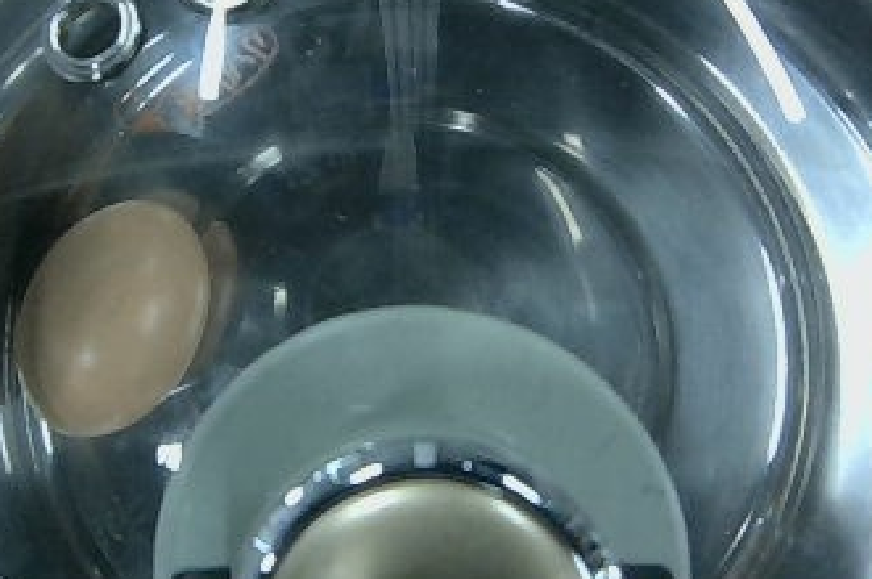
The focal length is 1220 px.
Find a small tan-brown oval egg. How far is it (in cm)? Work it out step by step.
Location: (114, 311)
Opposite edges: (32, 398), (195, 234)
Size in the image = sqrt((195 - 32)^2 + (398 - 234)^2) = 231 px
Actual size ≈ 5.2 cm
Distance from the camera = focal length * actual size / size in the image = 1220 * 5.2 / 231 = 27.5 cm
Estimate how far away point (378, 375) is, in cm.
16.5
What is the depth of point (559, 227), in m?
0.29
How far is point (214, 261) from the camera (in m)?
0.29
